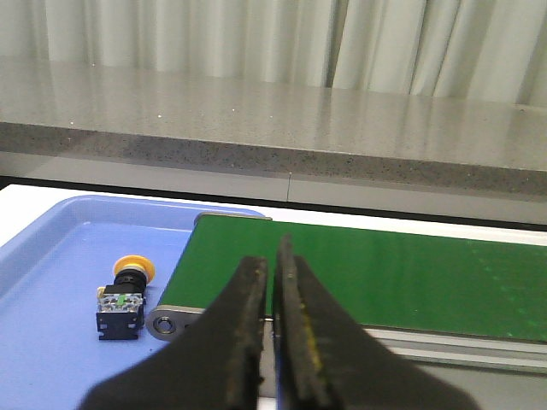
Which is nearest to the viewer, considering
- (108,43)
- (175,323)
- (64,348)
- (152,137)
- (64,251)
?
(175,323)

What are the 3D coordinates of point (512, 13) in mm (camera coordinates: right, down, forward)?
(592, -430, 1050)

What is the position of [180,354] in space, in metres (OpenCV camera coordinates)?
(-0.015, 0.027, 0.067)

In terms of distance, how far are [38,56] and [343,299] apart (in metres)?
1.125

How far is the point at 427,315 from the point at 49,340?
30.5cm

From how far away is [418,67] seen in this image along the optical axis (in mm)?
1134

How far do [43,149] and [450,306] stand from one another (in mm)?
576

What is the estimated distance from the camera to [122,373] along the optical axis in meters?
0.061

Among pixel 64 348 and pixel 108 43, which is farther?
pixel 108 43

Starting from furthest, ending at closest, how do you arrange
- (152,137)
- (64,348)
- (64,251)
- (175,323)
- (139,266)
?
(152,137) > (64,251) > (139,266) > (64,348) > (175,323)

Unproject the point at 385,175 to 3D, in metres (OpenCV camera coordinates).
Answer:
(0.160, -0.015, 0.605)

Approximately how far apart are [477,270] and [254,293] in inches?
13.79

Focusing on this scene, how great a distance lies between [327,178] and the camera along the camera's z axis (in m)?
0.615

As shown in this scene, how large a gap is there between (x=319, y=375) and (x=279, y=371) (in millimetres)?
35

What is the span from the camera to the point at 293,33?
3.597ft

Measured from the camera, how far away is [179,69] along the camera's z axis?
1138 mm

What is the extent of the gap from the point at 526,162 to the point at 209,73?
2.598 ft

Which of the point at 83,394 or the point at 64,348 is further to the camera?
the point at 64,348

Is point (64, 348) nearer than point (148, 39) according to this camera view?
Yes

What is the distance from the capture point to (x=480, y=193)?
0.609m

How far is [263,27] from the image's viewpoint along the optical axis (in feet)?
3.537

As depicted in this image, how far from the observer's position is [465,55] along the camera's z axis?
3.639 feet

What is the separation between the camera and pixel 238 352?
6.8 centimetres
